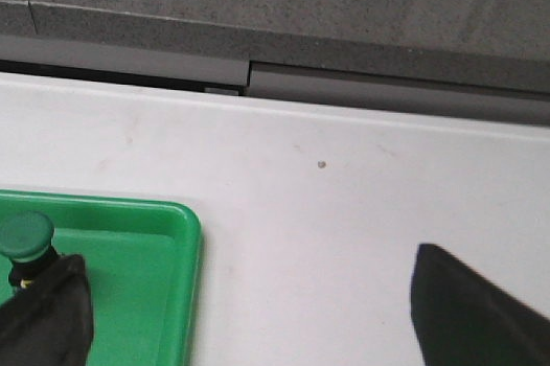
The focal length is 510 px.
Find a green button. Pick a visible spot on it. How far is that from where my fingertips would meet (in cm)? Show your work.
Where the fingertips would meet: at (256, 287), depth ≈ 11.7 cm
Green button: at (23, 237), depth ≈ 35.0 cm
Forward = object depth - fingertip depth = 35.0 - 11.7 = 23.3 cm
Right of the fingertips ≈ -15.7 cm
Down from the fingertips ≈ 2.9 cm
Total distance = √(forward² + right² + down²) = √(23.3² + (-15.7)² + 2.9²) = 28.2 cm
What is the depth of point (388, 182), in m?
0.520
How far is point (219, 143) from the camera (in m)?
0.538
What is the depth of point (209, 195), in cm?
48.9
